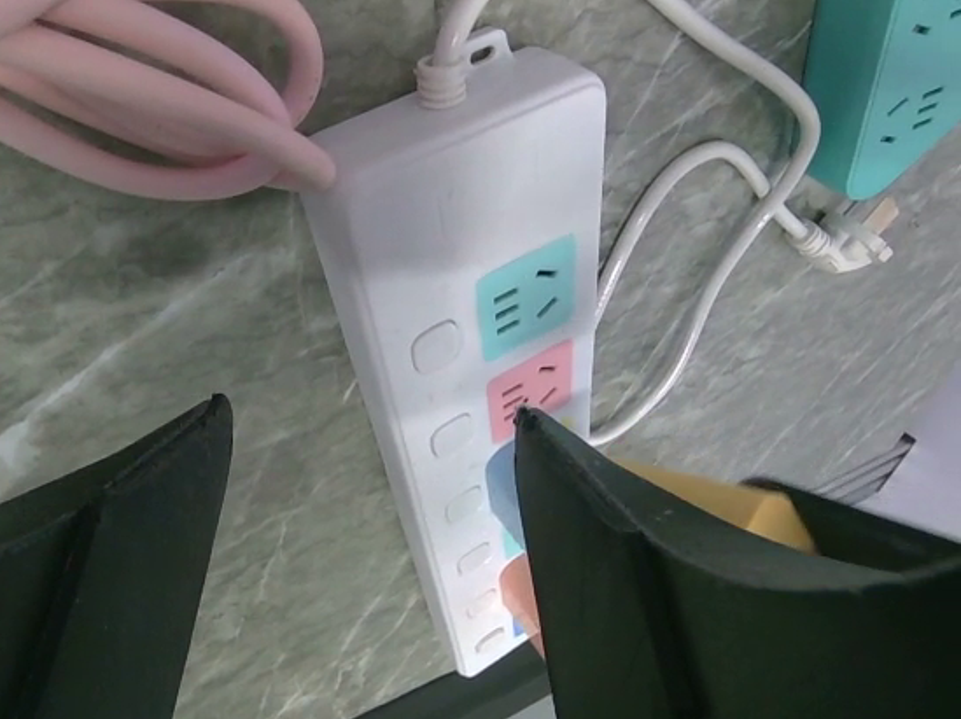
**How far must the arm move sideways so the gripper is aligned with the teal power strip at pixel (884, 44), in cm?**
16.2 cm right

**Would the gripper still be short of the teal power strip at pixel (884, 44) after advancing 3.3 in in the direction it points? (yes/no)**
yes

